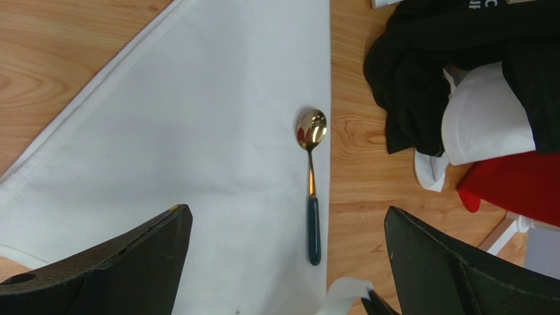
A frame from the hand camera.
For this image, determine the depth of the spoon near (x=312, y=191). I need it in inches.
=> 16.4 inches.
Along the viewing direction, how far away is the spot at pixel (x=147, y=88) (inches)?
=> 12.2 inches.
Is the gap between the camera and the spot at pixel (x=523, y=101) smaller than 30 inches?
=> Yes.
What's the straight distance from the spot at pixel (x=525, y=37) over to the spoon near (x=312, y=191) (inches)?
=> 10.4 inches.
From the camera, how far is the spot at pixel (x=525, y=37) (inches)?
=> 12.9 inches.
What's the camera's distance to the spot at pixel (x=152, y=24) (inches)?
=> 12.2 inches.
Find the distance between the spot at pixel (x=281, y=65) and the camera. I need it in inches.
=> 14.8 inches.
